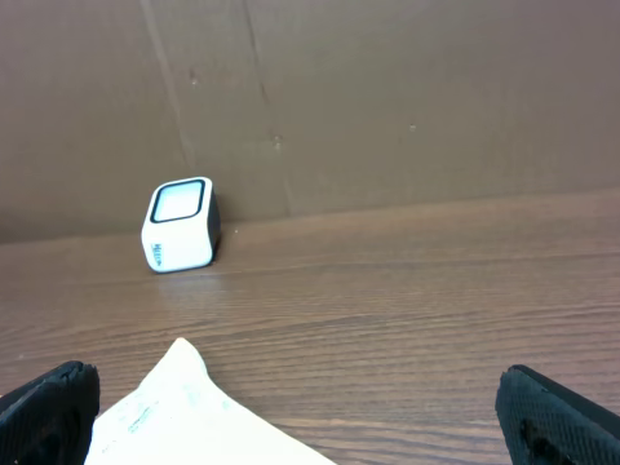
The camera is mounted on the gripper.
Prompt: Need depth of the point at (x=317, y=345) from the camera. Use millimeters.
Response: Around 384 millimeters.

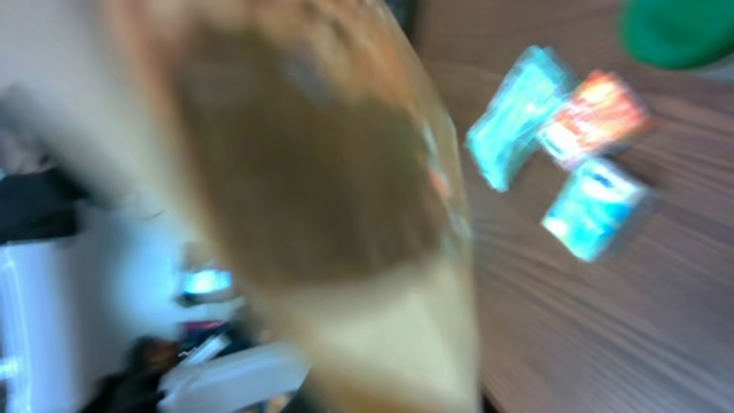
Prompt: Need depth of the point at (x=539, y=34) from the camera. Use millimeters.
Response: Around 380 millimeters.

